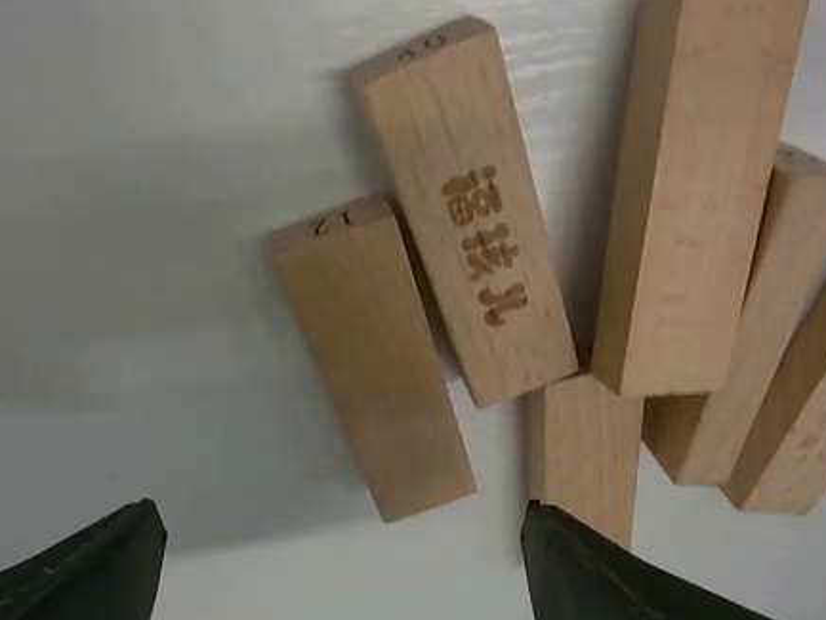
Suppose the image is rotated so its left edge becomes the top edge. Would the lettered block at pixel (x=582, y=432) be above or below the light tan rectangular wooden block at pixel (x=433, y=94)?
Below
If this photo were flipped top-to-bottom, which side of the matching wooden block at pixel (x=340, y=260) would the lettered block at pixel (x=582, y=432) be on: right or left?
Right
